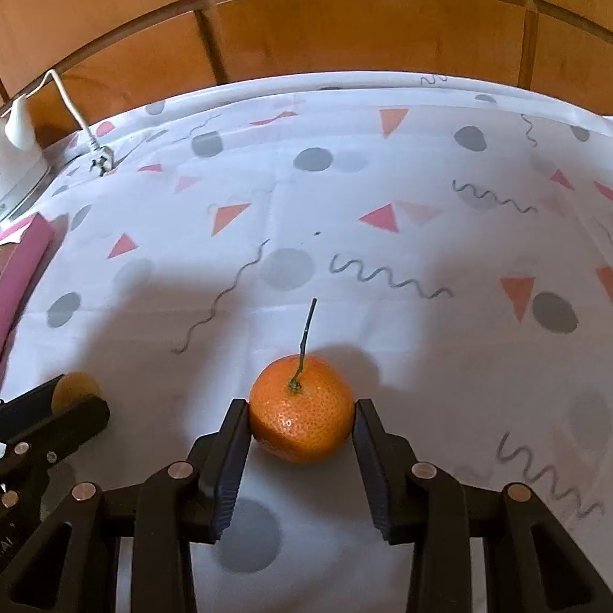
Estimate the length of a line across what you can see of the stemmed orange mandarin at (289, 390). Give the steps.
Real size ≈ 3.3 cm
Edge pixels: (249, 407), (337, 372)
Size in pixels = √((337 - 249)² + (407 - 372)²) = 95 px
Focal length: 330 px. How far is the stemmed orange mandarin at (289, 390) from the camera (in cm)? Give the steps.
Distance = focal length × real size / size in pixels = 330 × 3.3 / 95 = 11.5 cm
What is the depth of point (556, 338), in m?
0.14
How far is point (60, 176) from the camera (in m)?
0.35
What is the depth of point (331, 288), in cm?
17.2
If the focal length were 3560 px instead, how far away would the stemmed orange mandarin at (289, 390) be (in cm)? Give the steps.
Distance = focal length × real size / size in pixels = 3560 × 3.3 / 95 = 123.7 cm
